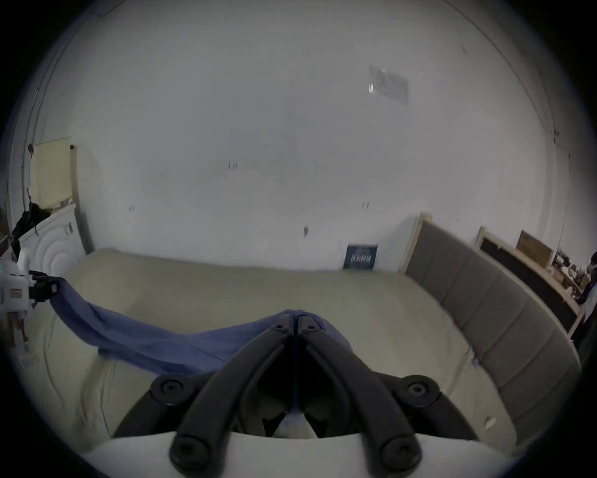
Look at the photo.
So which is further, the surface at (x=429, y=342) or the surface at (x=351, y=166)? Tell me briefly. Looks like the surface at (x=351, y=166).
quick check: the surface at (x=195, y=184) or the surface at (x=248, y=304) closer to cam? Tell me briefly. The surface at (x=248, y=304), by the look of it.
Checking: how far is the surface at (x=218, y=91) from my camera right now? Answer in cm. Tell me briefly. It's 53.4 cm away.
